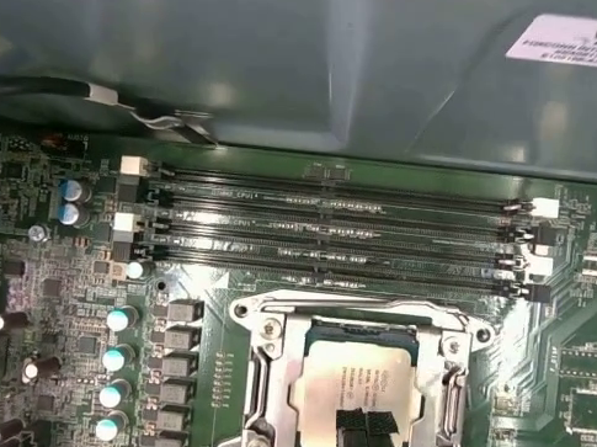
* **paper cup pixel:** no paper cup in view
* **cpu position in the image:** (355, 384)
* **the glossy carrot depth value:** not visible
